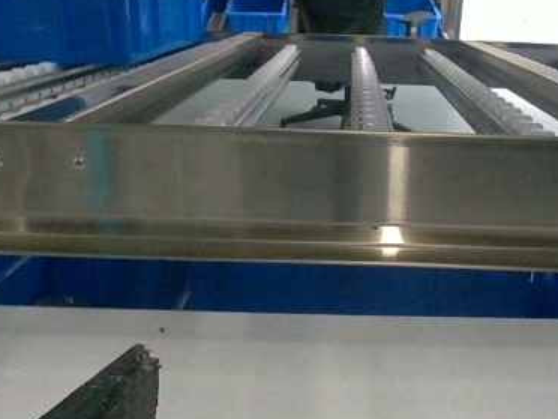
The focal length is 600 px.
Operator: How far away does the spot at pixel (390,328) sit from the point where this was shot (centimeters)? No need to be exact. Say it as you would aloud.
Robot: forty-nine centimetres
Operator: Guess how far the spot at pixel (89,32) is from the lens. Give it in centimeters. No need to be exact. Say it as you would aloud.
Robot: ninety-one centimetres
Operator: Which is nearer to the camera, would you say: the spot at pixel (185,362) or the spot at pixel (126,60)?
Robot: the spot at pixel (185,362)
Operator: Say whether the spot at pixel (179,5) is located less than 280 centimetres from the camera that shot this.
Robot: yes
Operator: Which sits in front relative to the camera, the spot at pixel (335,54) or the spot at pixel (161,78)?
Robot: the spot at pixel (161,78)
